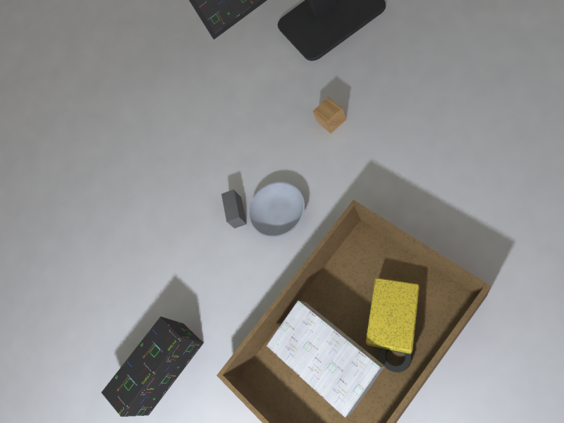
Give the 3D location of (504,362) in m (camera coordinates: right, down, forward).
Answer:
(0.345, 0.235, 0.709)

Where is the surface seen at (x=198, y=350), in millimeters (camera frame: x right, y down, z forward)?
(-159, 264, 870)

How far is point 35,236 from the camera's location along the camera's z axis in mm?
1107

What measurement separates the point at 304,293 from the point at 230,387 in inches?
8.20

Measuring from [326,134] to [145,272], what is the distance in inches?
19.01

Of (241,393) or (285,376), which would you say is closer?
(241,393)

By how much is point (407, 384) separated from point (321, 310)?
0.19 meters

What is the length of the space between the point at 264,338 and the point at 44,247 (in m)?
0.61

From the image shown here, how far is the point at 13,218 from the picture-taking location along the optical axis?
1153 mm

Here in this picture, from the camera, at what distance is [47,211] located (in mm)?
1126

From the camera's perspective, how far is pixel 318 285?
2.767 ft

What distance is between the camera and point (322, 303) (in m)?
0.83

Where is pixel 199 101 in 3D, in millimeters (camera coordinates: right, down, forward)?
(-201, -267, 1107)

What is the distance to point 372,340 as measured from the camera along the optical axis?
73.1 cm

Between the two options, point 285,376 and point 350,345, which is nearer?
point 350,345

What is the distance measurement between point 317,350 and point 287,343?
52 mm

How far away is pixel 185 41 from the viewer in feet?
3.94

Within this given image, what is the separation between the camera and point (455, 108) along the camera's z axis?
2.929ft

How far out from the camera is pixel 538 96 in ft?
2.79

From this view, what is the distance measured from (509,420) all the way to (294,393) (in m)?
0.33
